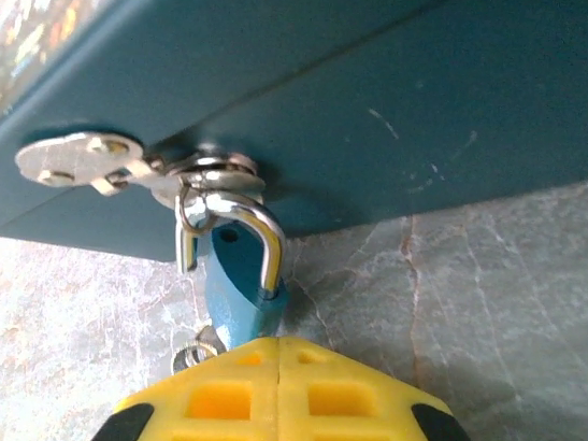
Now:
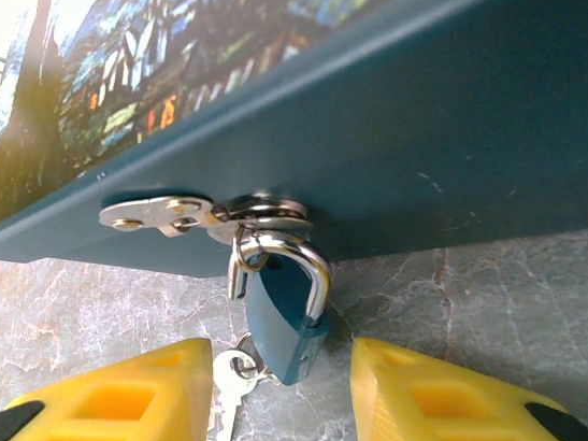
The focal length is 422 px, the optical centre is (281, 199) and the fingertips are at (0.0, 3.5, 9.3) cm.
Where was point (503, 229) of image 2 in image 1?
[470, 190]
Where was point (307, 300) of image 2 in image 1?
[261, 270]
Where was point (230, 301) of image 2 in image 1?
[195, 285]
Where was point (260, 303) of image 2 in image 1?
[216, 278]
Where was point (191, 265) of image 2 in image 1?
[151, 243]
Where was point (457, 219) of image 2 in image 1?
[419, 177]
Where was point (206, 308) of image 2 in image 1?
[171, 293]
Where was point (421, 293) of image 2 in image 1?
[388, 264]
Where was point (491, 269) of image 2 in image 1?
[459, 236]
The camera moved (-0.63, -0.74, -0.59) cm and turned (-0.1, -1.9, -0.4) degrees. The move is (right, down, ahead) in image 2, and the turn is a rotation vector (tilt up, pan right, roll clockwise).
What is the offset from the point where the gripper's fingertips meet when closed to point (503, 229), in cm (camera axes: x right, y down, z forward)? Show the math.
In image 1: (470, 190)
Lens distortion: small
Corrected for the turn = (470, 190) rotated by (0.1, 1.9, 0.4) degrees = (487, 191)
Disparity in y = 191 - 229 = -38 px
Pixels from centre = 191 - 199 = -8 px
Depth = (focal length * move down - pixels from centre * move ahead) / disparity = (422 * (-0.74) - (-8) * (-0.59)) / (-38) = (-312.28 - 4.72) / (-38) = -317 / (-38) = 8.3 cm
Right of the camera = (x - centre x) * depth / focal length = (503 - 281) * 8.3 / 422 = 4.4 cm
Down from the camera = (y - centre y) * depth / focal length = (229 - 199) * 8.3 / 422 = 0.6 cm
Offset = (right, down, depth) - fingertips = (4.4, 0.6, 8.3) - (0.0, 3.5, 9.3) = (4.4, -2.9, -1.0) cm
Would closing now pinch that exact spot? no
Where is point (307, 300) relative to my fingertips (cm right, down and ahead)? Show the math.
In image 1: (261, 270)
Lens distortion: small
Corrected for the turn = (261, 270) rotated by (0.1, 1.9, 0.4) degrees = (275, 269)
Disparity in x = 275 - 307 = -32 px
Pixels from centre = 275 - 281 = -6 px
Depth = (focal length * move right - pixels from centre * move ahead) / disparity = (422 * (-0.63) - (-6) * (-0.59)) / (-32) = (-265.86 - 3.54) / (-32) = -269.4 / (-32) = 8.4 cm
Right of the camera = (x - centre x) * depth / focal length = (307 - 281) * 8.4 / 422 = 0.5 cm
Down from the camera = (y - centre y) * depth / focal length = (300 - 199) * 8.4 / 422 = 2.0 cm
Offset = (right, down, depth) - fingertips = (0.5, 2.0, 8.4) - (0.0, 3.5, 9.3) = (0.5, -1.5, -0.9) cm
Would closing now pinch that exact spot? maybe
